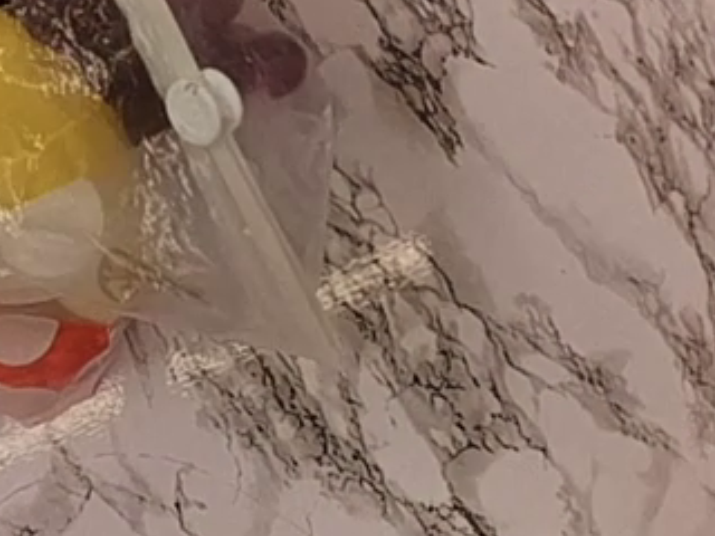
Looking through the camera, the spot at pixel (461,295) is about 36.2 cm away.
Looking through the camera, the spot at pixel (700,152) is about 41.4 cm away.
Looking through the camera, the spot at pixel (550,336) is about 37.2 cm away.
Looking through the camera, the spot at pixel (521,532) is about 35.6 cm away.
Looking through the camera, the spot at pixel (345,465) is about 33.8 cm away.
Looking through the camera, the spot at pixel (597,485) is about 37.0 cm away.
